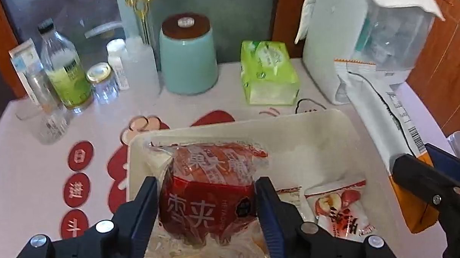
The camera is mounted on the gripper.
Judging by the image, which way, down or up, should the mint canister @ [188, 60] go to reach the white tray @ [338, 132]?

Down

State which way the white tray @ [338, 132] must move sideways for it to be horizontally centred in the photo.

Left

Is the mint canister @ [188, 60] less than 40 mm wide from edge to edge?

No

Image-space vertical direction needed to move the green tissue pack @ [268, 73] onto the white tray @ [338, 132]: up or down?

Down

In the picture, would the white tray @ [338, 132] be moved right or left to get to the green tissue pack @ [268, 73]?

Left

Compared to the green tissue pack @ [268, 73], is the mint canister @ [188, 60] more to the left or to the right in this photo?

Left

